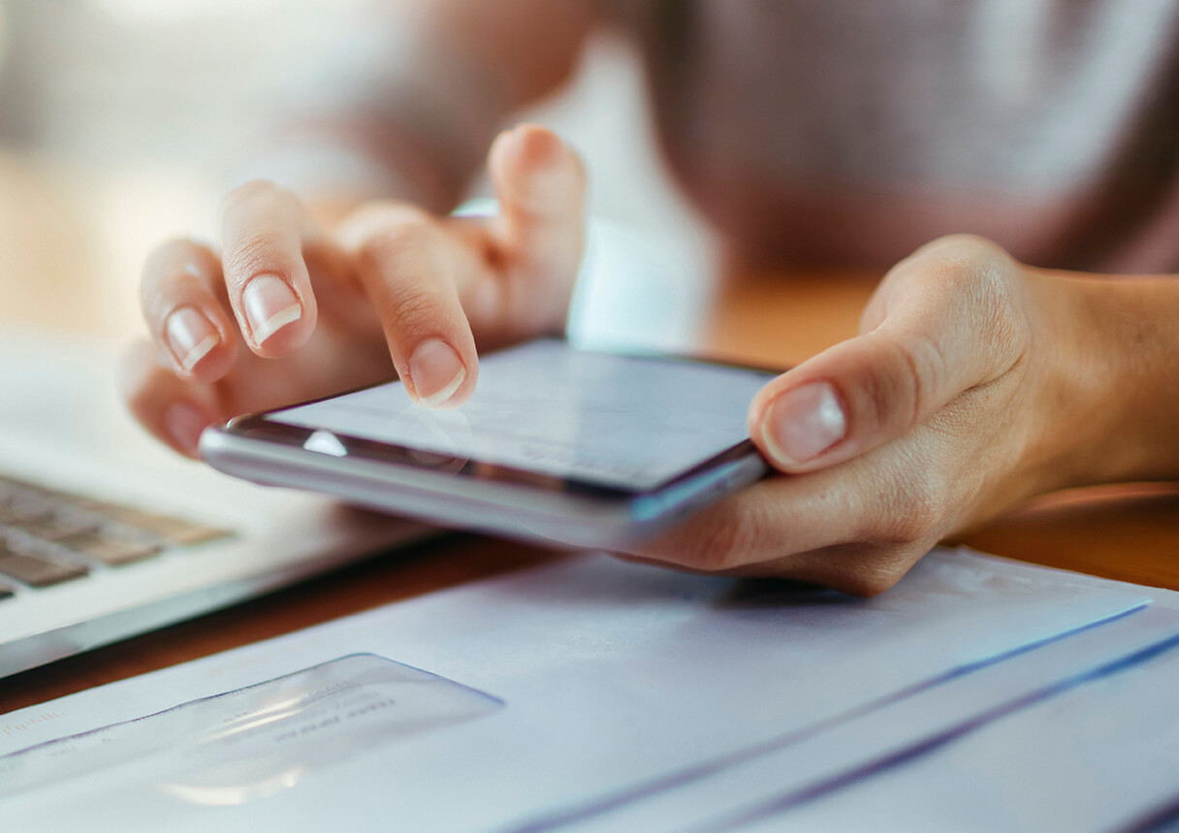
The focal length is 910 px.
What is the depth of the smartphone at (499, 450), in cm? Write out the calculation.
Edges: (232, 418), (745, 486)
True size across the line of sight ≈ 11.8 cm
Apparent size = √((745 - 232)² + (486 - 418)²) = 517 px
Depth = focal length · true size / apparent size = 910 · 11.8 / 517 = 20.8 cm
